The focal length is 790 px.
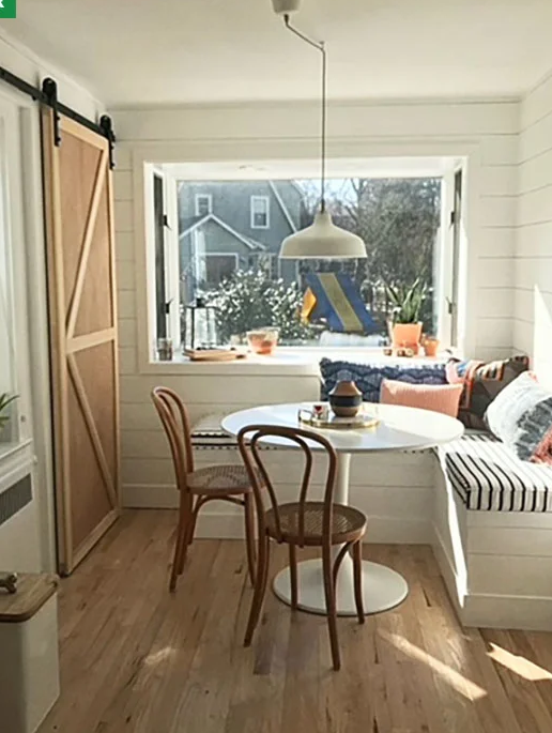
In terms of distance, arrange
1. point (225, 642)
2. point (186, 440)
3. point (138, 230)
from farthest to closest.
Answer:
point (138, 230) > point (186, 440) > point (225, 642)

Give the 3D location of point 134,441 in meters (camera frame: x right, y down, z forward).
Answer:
(-0.85, 0.45, 4.75)

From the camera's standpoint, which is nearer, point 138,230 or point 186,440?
point 186,440

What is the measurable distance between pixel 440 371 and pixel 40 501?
225cm

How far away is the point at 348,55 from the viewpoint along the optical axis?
138 inches

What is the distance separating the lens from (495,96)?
4.37 metres

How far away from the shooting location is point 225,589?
3.58 meters

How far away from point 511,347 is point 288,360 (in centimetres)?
130

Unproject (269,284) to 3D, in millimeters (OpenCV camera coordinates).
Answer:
(-45, -533, 5143)

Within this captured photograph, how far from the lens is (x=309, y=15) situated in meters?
2.93

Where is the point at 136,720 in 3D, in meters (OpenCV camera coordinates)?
(-0.45, 1.13, 2.54)

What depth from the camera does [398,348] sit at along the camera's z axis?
16.0 feet

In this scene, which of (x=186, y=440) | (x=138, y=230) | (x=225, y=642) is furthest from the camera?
(x=138, y=230)

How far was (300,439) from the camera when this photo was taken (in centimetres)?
286

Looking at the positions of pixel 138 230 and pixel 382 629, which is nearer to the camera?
pixel 382 629

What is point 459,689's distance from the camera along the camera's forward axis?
108 inches

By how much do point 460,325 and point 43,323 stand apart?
7.88 ft

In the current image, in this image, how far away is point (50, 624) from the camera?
2.57 metres

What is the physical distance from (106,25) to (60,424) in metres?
1.73

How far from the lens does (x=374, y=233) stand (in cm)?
504

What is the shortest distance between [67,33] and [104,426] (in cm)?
207

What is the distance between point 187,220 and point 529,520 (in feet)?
9.76

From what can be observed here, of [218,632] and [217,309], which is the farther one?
[217,309]
